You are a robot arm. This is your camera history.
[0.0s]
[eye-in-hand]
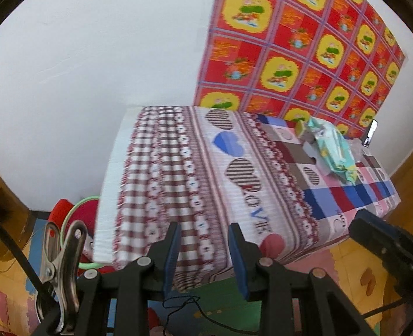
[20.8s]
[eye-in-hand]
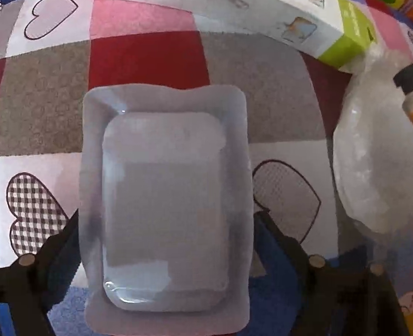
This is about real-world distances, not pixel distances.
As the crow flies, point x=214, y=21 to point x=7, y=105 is 0.158 m.
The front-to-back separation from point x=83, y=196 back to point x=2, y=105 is 0.021 m.
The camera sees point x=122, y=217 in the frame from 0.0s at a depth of 0.245 m.
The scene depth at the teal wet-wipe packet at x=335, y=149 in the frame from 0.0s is 0.387 m.
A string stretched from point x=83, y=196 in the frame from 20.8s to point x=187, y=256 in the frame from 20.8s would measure 0.050 m.
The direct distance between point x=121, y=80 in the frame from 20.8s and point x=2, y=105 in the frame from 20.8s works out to 0.090 m.
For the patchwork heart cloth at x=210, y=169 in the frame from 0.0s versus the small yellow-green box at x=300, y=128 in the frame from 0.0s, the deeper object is the small yellow-green box.
